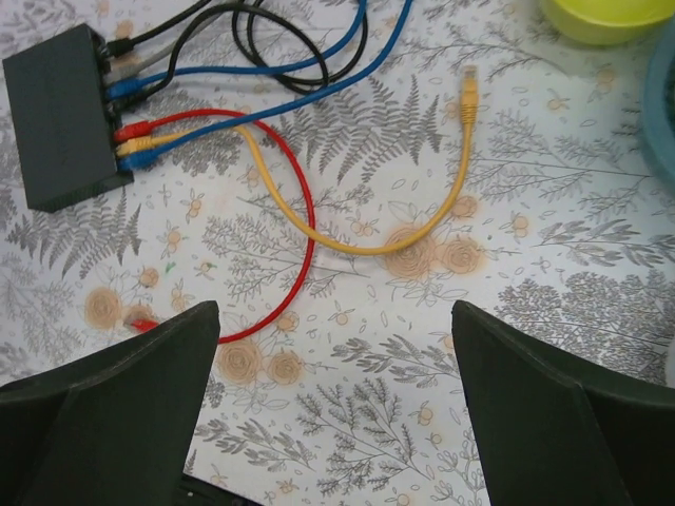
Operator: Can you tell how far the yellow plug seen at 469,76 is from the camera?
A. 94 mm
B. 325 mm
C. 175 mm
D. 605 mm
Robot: B.
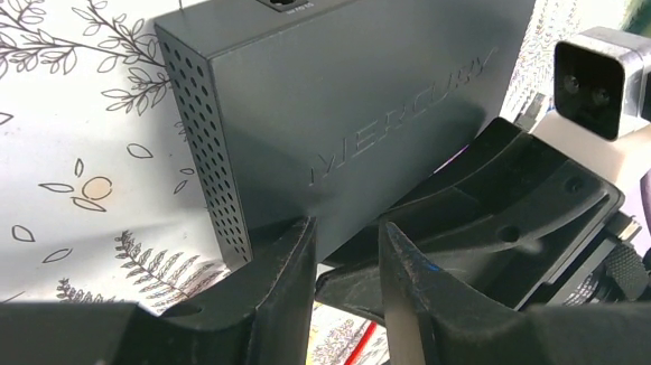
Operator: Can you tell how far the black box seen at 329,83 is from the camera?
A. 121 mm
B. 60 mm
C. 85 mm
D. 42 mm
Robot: A.
